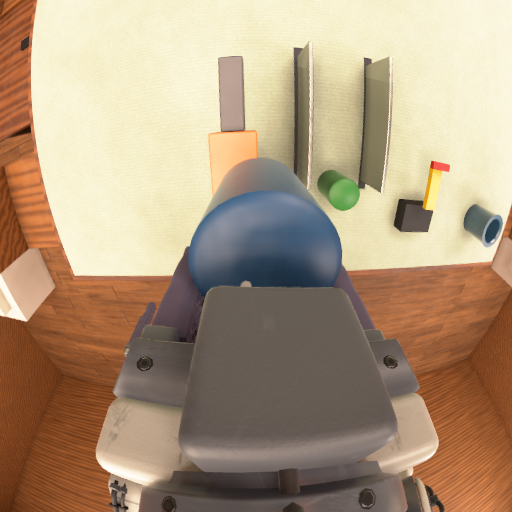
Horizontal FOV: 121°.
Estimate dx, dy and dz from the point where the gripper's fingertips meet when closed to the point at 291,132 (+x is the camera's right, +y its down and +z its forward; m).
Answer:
(0.065, -0.219, 0.250)

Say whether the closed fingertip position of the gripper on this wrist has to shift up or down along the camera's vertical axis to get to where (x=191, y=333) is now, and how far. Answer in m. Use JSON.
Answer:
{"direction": "down", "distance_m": 0.045}

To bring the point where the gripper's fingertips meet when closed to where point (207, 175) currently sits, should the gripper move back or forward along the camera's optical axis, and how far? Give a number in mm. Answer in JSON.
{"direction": "forward", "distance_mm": 291}

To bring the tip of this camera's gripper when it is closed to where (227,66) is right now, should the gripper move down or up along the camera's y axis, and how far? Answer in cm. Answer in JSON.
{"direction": "up", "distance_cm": 16.4}

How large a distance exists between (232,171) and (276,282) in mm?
73

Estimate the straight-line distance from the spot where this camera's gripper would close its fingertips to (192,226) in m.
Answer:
0.378

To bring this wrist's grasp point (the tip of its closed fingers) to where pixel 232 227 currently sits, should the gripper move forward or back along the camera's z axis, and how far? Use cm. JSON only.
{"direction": "back", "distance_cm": 8.7}

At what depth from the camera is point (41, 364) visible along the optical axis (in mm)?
2060

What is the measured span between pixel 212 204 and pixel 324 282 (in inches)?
2.08

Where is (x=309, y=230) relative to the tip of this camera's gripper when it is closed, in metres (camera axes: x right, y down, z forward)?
(0.016, 0.008, -0.087)

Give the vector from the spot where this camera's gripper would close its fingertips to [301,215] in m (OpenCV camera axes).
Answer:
(0.013, 0.003, -0.089)

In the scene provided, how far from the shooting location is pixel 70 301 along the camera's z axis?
167.3cm

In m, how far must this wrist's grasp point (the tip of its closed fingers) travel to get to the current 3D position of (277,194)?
0.091

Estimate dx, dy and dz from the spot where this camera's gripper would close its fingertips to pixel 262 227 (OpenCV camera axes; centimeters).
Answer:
(0.0, 0.7, -8.7)

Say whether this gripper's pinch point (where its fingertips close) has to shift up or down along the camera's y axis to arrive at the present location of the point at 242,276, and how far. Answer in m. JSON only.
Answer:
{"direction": "down", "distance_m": 0.024}

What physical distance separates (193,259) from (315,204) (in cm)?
4.8

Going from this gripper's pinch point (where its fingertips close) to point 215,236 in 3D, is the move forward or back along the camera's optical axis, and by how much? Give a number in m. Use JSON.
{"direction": "back", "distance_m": 0.086}

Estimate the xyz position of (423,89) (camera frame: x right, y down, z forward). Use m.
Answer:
(0.364, -0.362, 0.349)

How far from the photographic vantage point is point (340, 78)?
0.358 metres

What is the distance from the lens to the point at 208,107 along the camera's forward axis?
0.389m
